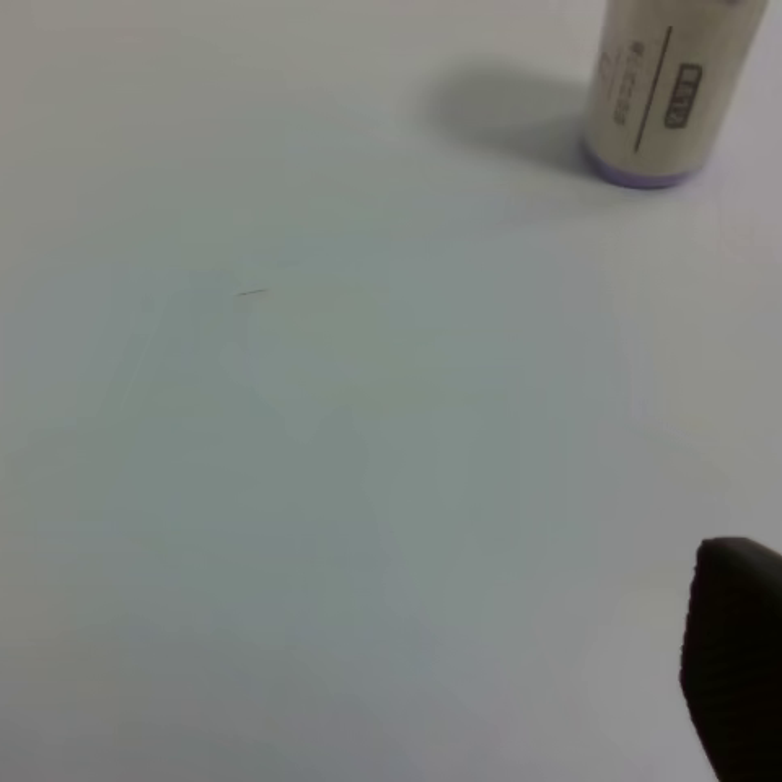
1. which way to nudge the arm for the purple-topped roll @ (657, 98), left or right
right
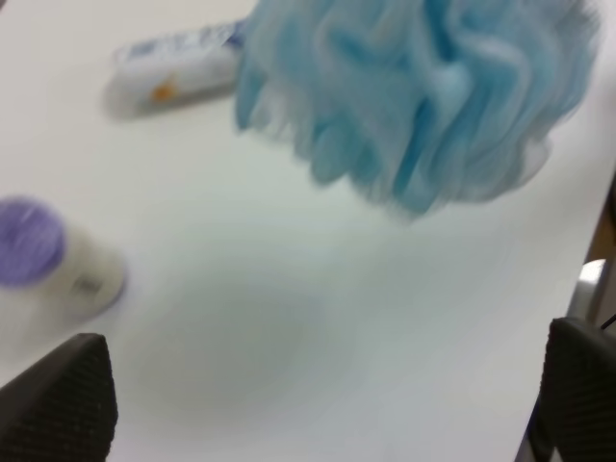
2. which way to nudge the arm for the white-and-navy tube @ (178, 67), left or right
left
